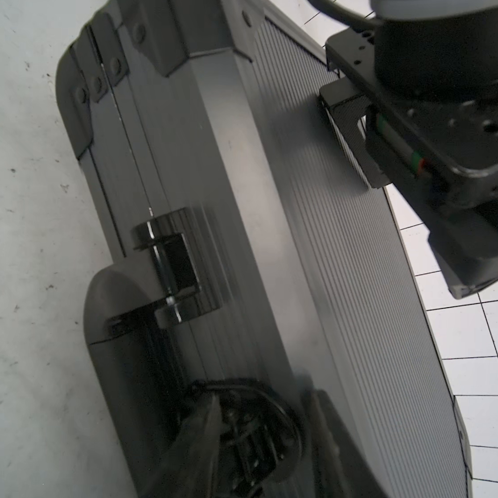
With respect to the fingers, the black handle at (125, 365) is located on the left.
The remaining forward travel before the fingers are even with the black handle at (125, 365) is 2 centimetres.
